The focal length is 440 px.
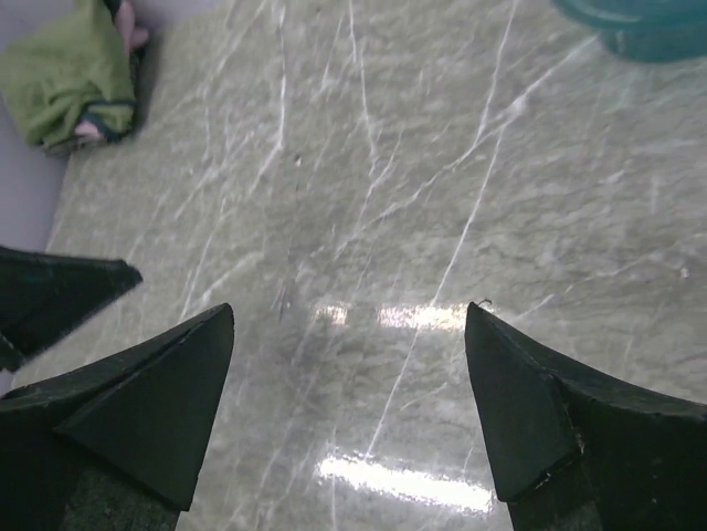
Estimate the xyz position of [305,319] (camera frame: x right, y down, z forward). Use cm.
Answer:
(-5.6, 5.5, 42.6)

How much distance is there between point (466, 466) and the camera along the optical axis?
324mm

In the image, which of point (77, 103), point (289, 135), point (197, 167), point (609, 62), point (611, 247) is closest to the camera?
point (611, 247)

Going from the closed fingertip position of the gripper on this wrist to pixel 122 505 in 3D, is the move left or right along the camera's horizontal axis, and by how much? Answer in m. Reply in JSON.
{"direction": "left", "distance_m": 0.041}

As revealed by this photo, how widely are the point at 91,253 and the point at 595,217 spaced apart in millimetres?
657

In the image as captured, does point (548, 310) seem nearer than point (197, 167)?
Yes

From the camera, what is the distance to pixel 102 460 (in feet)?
0.25

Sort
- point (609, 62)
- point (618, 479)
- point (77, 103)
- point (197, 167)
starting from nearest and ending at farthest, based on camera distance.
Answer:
point (618, 479) → point (609, 62) → point (197, 167) → point (77, 103)

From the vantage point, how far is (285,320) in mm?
437

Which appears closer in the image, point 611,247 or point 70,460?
point 70,460

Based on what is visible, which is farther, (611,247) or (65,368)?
(65,368)

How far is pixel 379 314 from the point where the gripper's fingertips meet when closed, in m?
0.24

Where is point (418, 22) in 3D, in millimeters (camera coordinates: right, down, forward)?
(58, -250, 448)

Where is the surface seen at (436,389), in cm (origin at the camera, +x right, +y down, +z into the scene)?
(6.0, 10.2, 34.8)

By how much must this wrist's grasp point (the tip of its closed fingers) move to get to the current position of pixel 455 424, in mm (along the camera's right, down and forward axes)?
(78, 106, 186)

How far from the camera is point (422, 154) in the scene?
40.8 centimetres

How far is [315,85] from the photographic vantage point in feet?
1.63

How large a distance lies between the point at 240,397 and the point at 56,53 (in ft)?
1.86

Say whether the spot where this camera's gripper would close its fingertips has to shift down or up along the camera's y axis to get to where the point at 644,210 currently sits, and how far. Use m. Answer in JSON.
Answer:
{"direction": "up", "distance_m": 0.056}

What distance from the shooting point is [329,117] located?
0.47m

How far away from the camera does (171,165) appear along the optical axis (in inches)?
23.34

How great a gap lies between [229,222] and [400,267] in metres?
0.23

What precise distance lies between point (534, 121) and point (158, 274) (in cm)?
46.5

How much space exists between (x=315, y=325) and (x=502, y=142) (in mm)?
238

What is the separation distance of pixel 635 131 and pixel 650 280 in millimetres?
115

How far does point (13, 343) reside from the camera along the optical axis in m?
0.24

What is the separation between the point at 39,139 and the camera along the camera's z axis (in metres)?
0.66
